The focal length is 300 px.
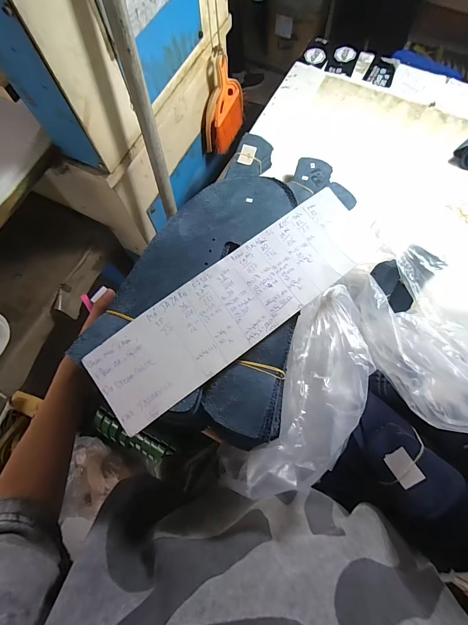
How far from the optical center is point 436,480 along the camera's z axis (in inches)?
14.29

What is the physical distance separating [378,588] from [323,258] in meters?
0.296

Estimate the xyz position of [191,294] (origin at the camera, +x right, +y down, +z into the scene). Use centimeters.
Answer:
(-4.3, -1.9, 31.2)

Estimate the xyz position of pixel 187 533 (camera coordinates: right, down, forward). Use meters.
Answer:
(-0.046, 0.219, 0.302)

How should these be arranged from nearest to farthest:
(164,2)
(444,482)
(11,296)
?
(444,482) < (164,2) < (11,296)

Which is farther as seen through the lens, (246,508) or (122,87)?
(122,87)

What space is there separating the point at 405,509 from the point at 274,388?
0.243 metres

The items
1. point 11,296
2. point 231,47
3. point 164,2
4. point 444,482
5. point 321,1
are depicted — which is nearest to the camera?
point 444,482

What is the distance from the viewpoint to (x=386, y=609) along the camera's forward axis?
235mm

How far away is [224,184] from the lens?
0.365 metres

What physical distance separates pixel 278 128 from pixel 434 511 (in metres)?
0.782

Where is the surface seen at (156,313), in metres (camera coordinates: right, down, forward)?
(-0.078, 0.001, 0.308)

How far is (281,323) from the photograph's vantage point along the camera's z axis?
0.303 meters

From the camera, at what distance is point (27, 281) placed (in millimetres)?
760

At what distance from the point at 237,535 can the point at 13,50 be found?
598mm

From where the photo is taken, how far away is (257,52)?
1.973 metres

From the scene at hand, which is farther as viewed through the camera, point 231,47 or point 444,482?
point 231,47

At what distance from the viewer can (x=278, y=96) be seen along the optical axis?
75.9 centimetres

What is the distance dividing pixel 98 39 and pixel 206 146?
416mm

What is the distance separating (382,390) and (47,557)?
17.29 inches

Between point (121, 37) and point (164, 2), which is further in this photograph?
point (164, 2)

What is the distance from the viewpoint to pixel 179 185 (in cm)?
80.7

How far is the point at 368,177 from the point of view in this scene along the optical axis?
2.265 ft
